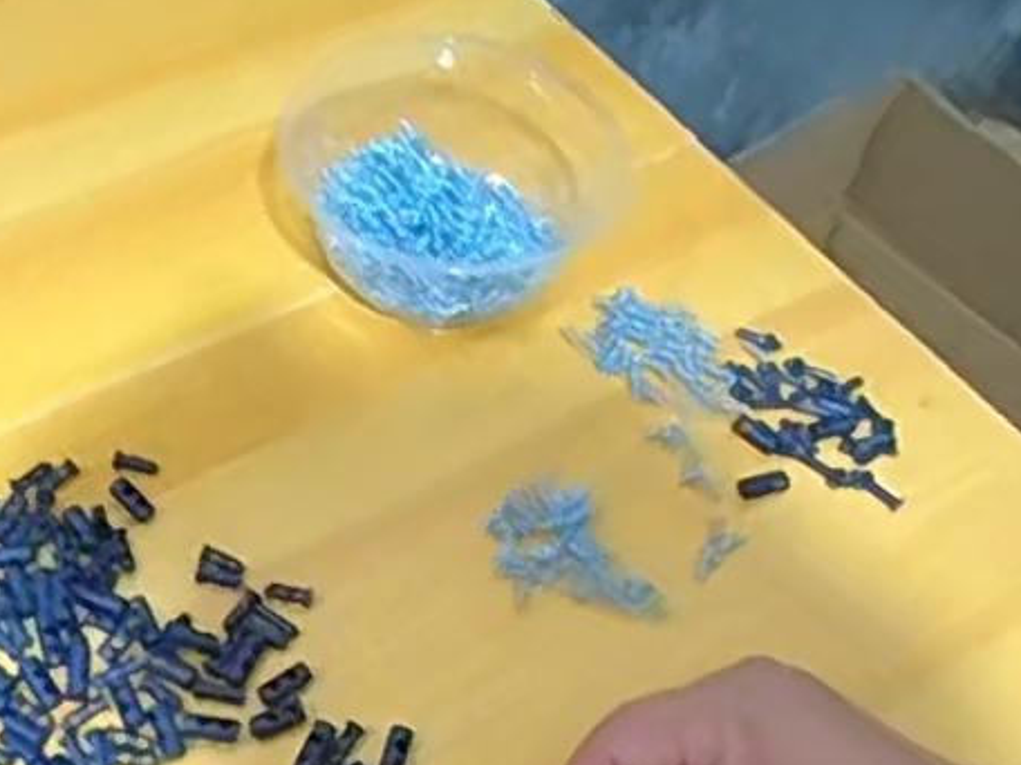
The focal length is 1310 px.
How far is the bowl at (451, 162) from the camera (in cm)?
56.3
